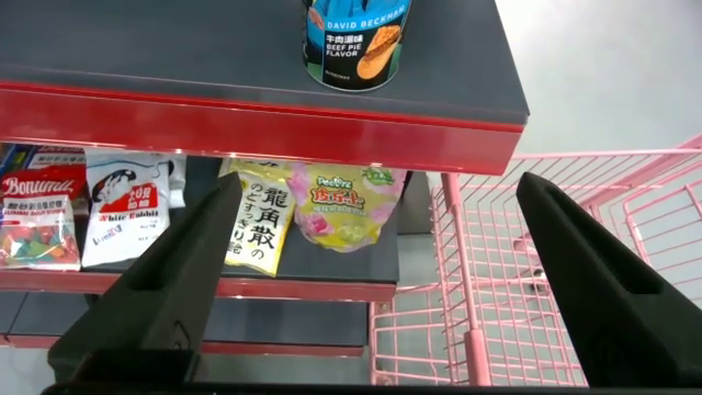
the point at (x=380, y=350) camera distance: 943 millimetres
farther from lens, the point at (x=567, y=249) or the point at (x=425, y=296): The point at (x=425, y=296)
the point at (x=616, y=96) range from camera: 1746 millimetres
